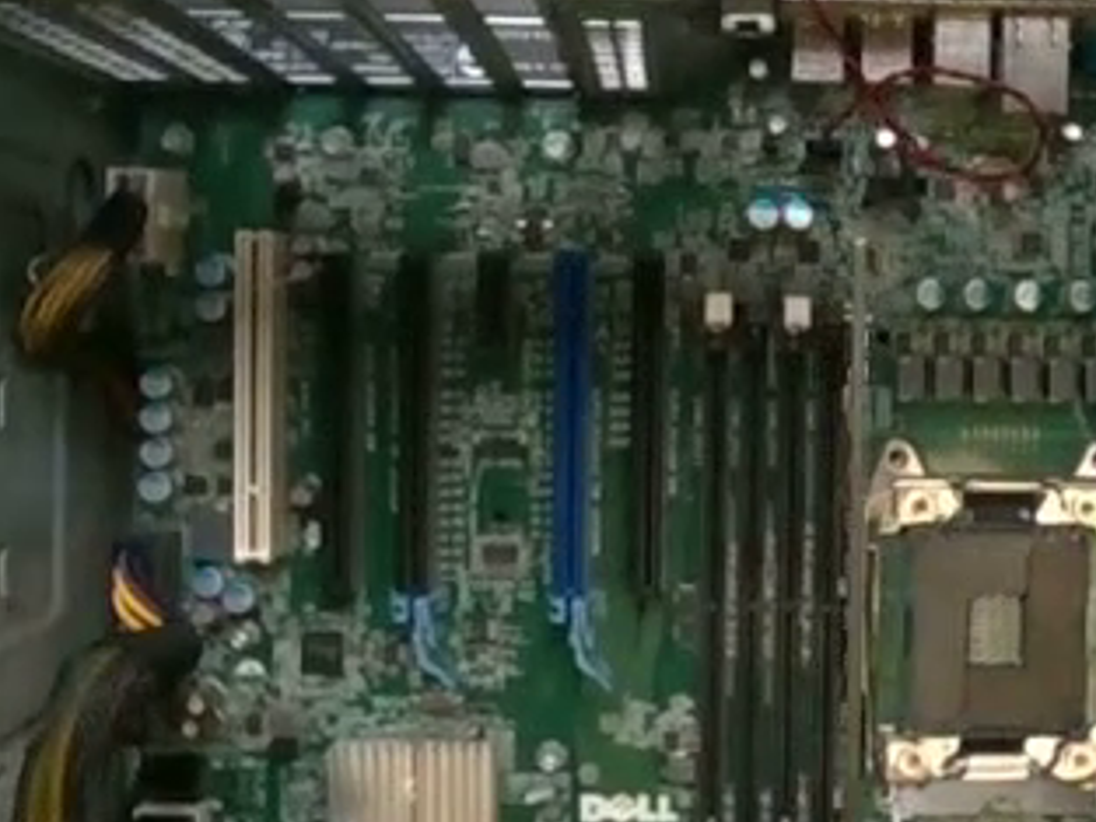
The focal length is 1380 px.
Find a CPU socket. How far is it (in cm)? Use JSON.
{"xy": [1003, 571], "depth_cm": 37.9}
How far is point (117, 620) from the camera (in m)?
0.36
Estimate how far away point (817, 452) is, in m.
0.38
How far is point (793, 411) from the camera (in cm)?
37.5
